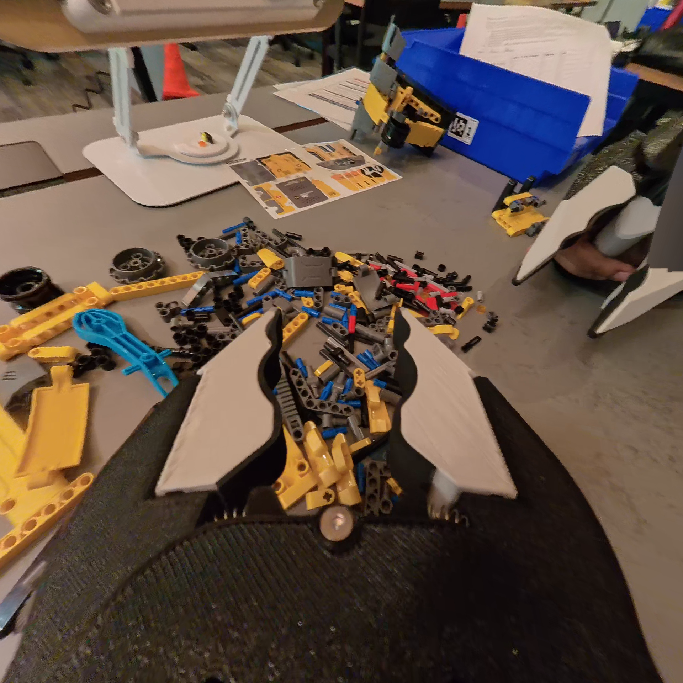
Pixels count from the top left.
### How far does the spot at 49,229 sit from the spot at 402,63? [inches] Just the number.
19.5

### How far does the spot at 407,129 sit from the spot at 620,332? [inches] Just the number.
12.3

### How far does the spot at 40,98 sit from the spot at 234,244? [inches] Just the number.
121.2

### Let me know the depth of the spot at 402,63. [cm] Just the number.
42.1

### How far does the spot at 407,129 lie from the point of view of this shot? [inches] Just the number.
13.6

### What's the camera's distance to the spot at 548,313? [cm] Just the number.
26.2

